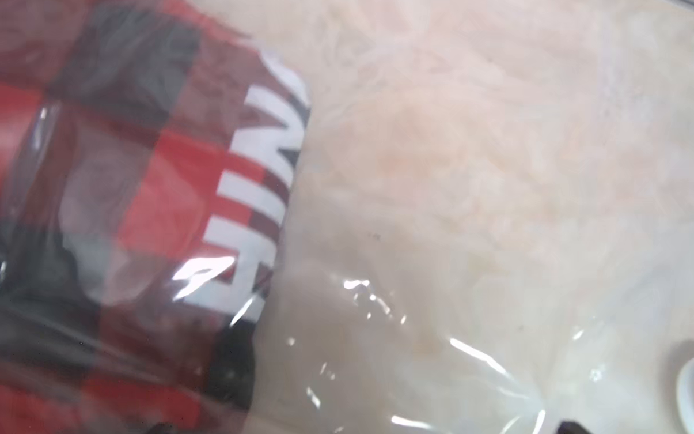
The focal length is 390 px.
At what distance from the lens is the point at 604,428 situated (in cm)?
15.9

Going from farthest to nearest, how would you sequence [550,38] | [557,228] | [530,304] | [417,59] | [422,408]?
[550,38]
[417,59]
[557,228]
[530,304]
[422,408]

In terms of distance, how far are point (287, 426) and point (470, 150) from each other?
14.7 cm

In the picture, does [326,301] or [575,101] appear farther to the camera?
[575,101]

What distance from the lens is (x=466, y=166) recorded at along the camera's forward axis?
7.68 inches

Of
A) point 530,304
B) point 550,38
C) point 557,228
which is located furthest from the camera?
point 550,38

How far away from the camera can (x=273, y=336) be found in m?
0.144

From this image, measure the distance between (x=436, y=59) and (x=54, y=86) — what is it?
0.586 ft

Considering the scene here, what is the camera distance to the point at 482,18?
0.246 meters

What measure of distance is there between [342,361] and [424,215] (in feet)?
0.234

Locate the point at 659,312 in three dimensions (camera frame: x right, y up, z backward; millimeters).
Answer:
(158, -45, -188)

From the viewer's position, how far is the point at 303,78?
192 millimetres

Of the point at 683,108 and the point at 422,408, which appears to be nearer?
the point at 422,408

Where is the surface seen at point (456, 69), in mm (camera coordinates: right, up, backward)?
(63, 79, -222)

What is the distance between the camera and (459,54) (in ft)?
0.747

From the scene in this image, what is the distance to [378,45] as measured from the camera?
0.215 meters

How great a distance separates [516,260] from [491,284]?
0.063 feet

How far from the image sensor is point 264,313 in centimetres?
14.6

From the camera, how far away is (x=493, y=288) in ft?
0.565

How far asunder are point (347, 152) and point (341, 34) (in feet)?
0.231

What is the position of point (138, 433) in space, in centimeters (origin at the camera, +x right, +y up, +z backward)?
(-6.1, -6.0, -11.6)

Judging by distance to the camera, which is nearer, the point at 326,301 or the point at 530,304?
the point at 326,301

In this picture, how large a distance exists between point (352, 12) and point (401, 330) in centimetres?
16.4
